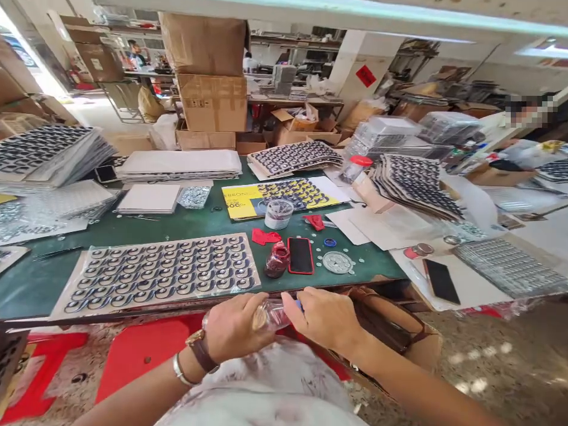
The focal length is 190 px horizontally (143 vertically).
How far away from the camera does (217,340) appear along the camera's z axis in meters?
0.264

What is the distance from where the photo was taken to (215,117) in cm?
171.3

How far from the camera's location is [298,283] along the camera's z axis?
0.604m

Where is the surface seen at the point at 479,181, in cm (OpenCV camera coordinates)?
(118.8, -26.2, 136.1)

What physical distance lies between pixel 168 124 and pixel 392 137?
7.241 feet

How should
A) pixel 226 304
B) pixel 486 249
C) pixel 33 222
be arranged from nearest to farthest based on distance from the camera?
1. pixel 226 304
2. pixel 33 222
3. pixel 486 249

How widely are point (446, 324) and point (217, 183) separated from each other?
1.977 meters

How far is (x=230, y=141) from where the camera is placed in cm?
205.6

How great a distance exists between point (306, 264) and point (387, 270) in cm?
28.4

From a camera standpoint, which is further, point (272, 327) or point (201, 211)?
point (201, 211)

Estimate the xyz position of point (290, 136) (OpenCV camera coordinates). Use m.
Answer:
(0.064, -1.208, 2.255)

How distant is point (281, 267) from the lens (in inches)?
20.32

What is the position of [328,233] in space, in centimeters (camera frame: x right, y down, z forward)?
(16.8, 10.5, 78.0)

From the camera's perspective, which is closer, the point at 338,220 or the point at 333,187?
the point at 338,220

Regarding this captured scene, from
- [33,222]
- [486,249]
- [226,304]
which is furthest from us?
[486,249]

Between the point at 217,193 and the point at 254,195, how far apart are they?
17.7cm

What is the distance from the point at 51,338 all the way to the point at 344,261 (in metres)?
1.382

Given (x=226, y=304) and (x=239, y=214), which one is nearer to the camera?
(x=226, y=304)

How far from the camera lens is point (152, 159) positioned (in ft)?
2.837

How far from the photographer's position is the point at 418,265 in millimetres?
755

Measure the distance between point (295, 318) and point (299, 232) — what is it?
507 mm

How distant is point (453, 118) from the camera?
1.183 m

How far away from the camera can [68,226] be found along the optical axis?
1.949ft
